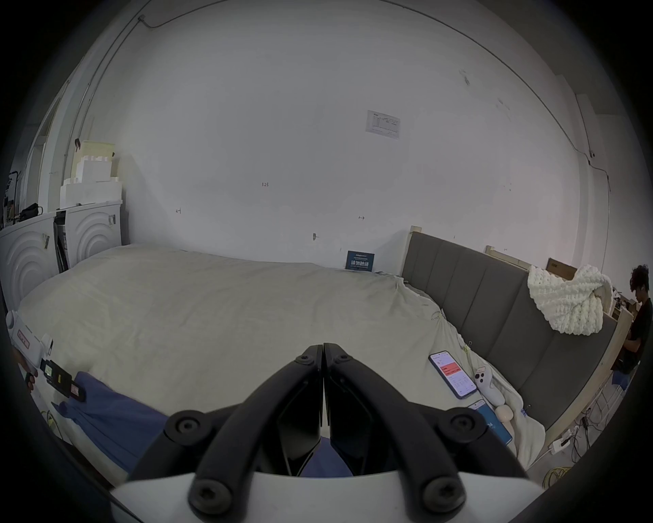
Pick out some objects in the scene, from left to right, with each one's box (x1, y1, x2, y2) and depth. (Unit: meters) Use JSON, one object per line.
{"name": "dark blue sign", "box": [346, 251, 374, 272], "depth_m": 1.237}
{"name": "smartphone", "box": [429, 351, 477, 399], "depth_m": 0.348}

